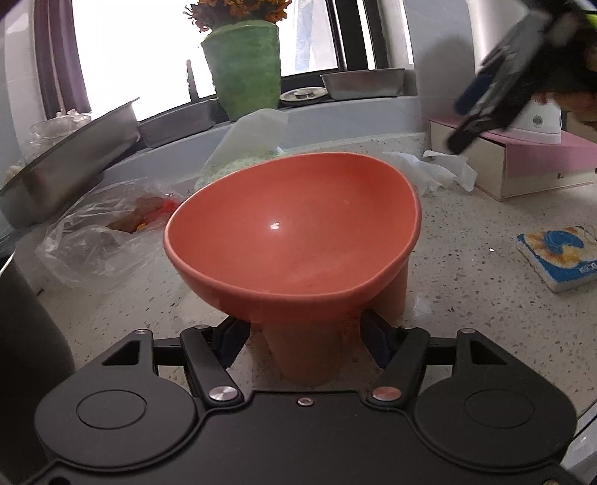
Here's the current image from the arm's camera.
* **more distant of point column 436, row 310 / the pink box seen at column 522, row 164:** The pink box seen at column 522, row 164
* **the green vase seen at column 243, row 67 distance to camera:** 336 mm
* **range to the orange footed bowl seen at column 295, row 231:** 180 mm
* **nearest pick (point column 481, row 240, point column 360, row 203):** Point column 360, row 203
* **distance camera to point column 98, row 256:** 250 mm
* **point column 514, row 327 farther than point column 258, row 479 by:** 101 mm
